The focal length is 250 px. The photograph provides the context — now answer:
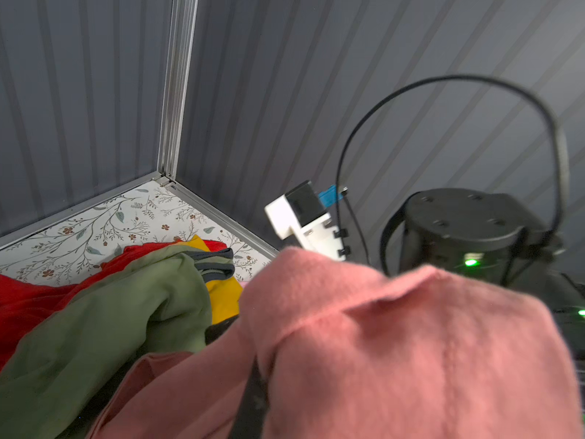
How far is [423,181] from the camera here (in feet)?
1.655

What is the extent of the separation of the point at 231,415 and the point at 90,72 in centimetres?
55.4

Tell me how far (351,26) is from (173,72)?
1.318 ft

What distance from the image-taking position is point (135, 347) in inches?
9.53

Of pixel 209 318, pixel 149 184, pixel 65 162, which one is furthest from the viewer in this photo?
pixel 149 184

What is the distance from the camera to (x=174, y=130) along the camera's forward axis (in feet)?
2.097

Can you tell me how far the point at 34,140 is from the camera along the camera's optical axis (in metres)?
0.374

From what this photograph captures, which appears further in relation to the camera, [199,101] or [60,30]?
[199,101]

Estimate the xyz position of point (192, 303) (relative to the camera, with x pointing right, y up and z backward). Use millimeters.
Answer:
(-127, -98, -299)

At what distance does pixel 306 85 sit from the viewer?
0.498m

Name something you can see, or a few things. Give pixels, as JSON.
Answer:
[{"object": "cloth", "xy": [414, 342]}]

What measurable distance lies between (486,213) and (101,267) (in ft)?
1.742

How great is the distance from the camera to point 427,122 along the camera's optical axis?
0.460m

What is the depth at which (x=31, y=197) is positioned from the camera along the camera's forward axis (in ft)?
1.351

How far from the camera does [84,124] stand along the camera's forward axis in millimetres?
438

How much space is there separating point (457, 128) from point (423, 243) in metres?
0.386

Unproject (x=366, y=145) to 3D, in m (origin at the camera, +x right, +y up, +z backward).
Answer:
(0.145, 0.139, -0.509)
